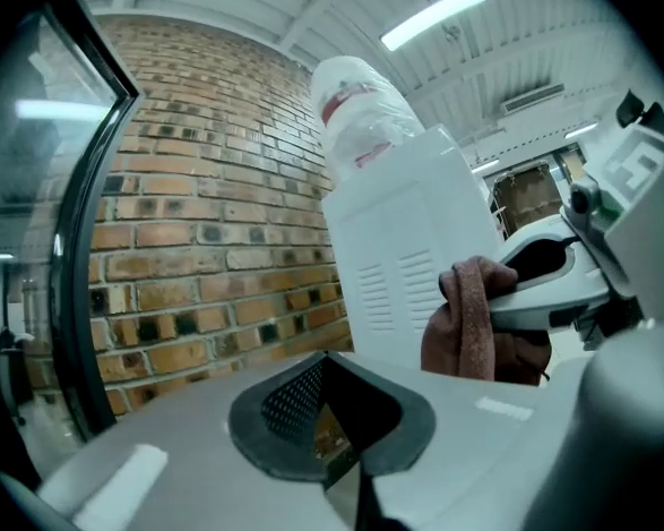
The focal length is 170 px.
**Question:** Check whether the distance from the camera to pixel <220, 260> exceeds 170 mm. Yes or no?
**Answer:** Yes.

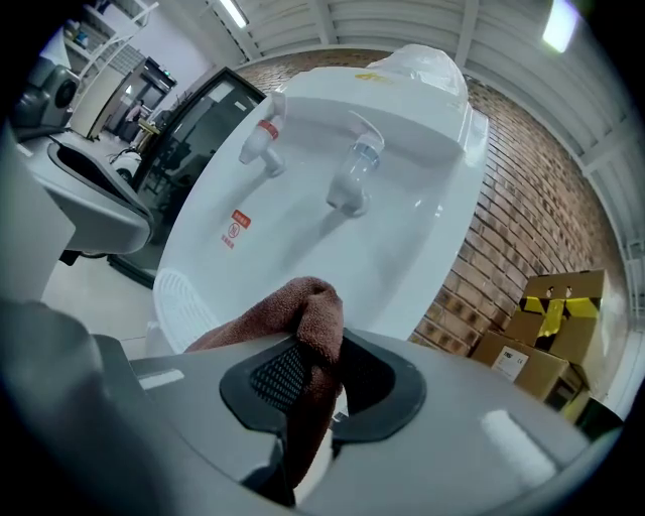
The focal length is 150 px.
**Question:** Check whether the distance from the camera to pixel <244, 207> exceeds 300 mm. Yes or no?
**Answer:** No.

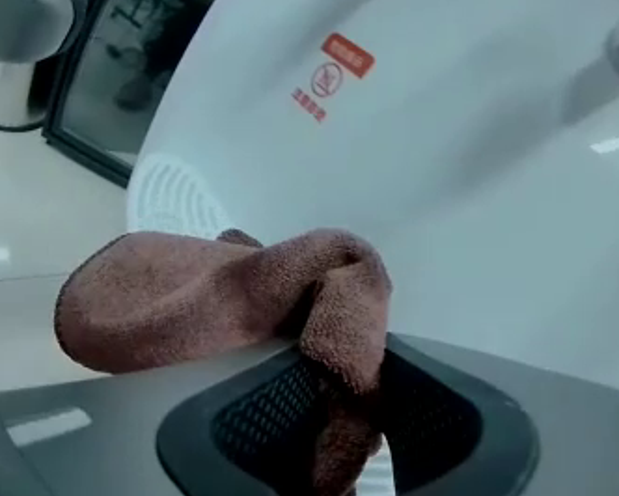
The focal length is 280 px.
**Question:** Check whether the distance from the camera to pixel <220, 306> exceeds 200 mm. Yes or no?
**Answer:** No.

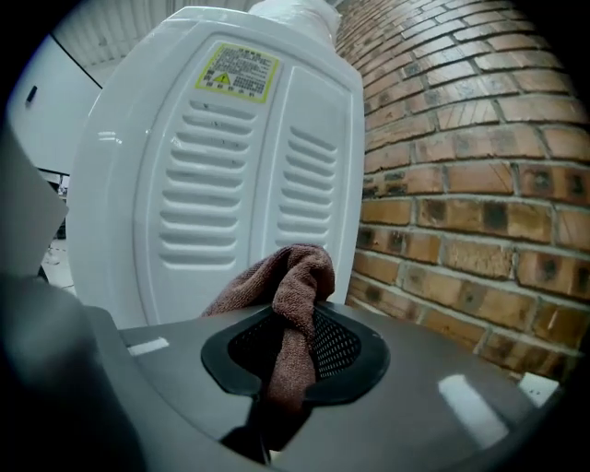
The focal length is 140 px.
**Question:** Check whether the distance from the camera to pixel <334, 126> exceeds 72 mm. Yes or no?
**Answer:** Yes.

